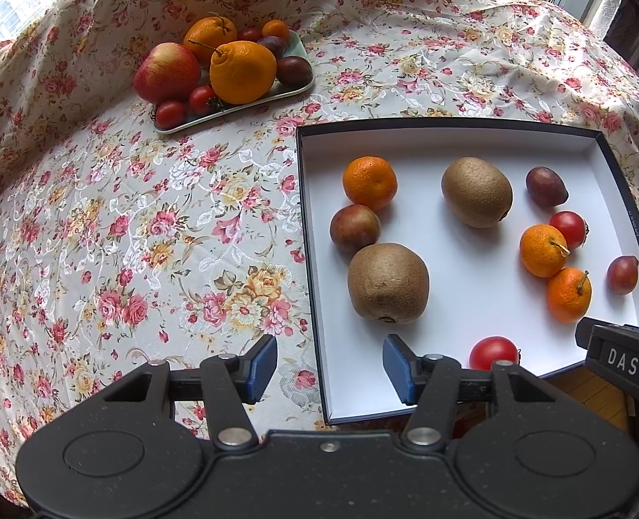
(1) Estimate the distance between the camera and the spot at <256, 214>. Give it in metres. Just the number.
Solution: 0.257
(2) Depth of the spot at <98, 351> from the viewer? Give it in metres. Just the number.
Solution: 0.226
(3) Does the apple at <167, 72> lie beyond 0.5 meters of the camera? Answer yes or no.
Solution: no
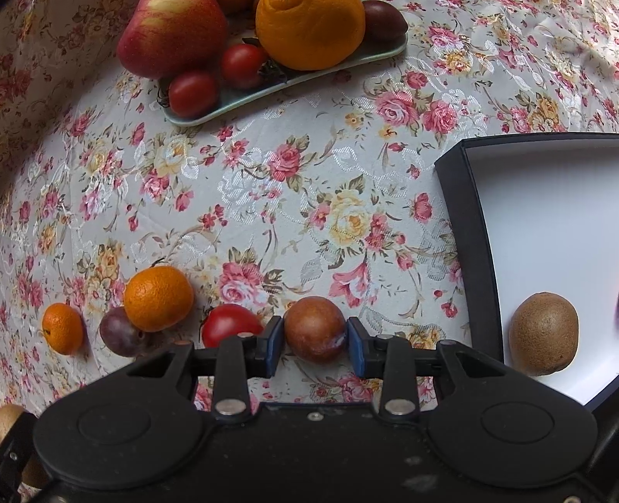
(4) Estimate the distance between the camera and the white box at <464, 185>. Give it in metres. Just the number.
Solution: 0.130
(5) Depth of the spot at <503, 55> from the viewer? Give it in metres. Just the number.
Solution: 0.163
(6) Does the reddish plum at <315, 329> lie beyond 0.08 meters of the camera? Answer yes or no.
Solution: yes
